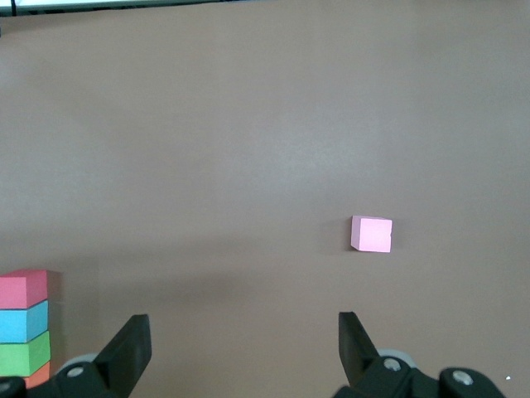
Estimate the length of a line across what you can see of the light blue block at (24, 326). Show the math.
Actual size: about 6.2 cm
Opposite edges: (24, 309), (24, 342)
Size in the image = 342 - 309 = 33 px
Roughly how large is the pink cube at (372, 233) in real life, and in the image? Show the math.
Actual size: about 7.1 cm
Opposite edges: (352, 232), (390, 235)
Size in the image = sqrt((390 - 352)^2 + (235 - 232)^2) = 38 px
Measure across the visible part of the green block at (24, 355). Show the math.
Actual size: about 6.4 cm
Opposite edges: (21, 343), (30, 375)
Size in the image = sqrt((30 - 21)^2 + (375 - 343)^2) = 33 px
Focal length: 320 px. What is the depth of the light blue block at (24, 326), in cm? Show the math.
Distance from the camera = focal length * actual size / size in the image = 320 * 6.2 / 33 = 60.1 cm
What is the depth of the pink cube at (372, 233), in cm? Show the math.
Distance from the camera = focal length * actual size / size in the image = 320 * 7.1 / 38 = 59.8 cm
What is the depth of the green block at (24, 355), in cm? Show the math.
Distance from the camera = focal length * actual size / size in the image = 320 * 6.4 / 33 = 62.1 cm
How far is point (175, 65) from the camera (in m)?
0.640
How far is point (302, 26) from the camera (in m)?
0.639
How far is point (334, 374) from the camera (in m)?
0.671
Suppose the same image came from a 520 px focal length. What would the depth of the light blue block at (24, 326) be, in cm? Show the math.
Distance from the camera = focal length * actual size / size in the image = 520 * 6.2 / 33 = 97.7 cm
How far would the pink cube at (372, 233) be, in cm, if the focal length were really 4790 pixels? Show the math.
Distance from the camera = focal length * actual size / size in the image = 4790 * 7.1 / 38 = 895.0 cm
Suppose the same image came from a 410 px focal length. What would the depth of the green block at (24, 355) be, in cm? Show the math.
Distance from the camera = focal length * actual size / size in the image = 410 * 6.4 / 33 = 79.5 cm
